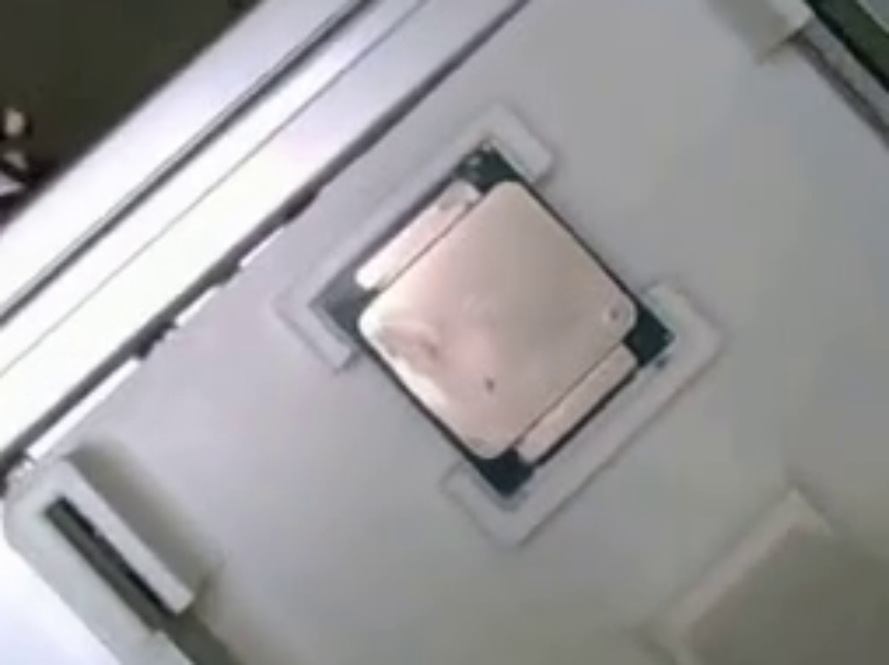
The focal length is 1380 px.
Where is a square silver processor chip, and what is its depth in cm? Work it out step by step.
Location: (498, 327)
Endpoints: (406, 223), (587, 414)
Span in pixels = √((587 - 406)² + (414 - 223)²) = 263 px
Real span ≈ 5.0 cm
Distance = focal length × real span / span in pixels = 1380 × 5.0 / 263 = 26.2 cm
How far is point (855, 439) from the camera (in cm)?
27.0
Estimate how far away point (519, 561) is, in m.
0.27
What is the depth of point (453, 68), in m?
0.28
